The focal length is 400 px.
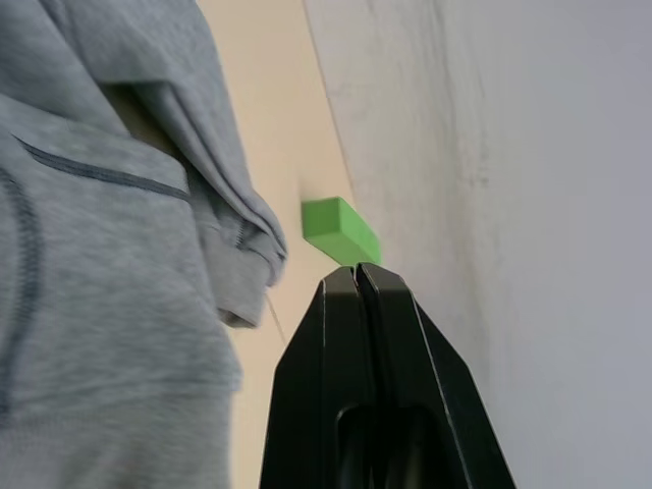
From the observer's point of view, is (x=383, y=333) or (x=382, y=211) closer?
(x=383, y=333)

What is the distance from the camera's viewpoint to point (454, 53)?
0.552 metres

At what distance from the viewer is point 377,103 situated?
605mm

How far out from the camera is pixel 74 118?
0.494 feet

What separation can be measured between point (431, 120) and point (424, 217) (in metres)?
0.158

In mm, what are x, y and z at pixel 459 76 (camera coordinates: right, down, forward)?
(196, -237, 564)

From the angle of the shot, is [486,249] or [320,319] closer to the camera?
[320,319]

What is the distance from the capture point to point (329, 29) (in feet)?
1.873

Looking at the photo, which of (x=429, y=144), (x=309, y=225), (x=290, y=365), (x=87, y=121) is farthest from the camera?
(x=429, y=144)

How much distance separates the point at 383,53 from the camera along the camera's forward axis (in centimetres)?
57.2

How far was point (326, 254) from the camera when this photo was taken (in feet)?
1.645

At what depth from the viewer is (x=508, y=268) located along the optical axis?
670 mm

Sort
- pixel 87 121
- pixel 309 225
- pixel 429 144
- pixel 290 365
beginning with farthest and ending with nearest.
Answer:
pixel 429 144 → pixel 309 225 → pixel 87 121 → pixel 290 365

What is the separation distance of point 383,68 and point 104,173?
0.513 meters

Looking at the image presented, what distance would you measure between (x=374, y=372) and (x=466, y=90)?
0.594 metres

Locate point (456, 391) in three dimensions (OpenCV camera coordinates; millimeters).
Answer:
(21, 22, 61)

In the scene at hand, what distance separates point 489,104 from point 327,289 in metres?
0.586

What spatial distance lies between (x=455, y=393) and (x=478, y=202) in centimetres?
62.9

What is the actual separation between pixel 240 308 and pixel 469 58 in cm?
49.1

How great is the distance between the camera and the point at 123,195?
0.162 metres

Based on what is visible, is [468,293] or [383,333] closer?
[383,333]

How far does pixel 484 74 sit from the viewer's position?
0.556 metres

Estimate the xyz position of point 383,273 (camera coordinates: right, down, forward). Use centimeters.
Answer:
(1.3, 0.6, 8.5)
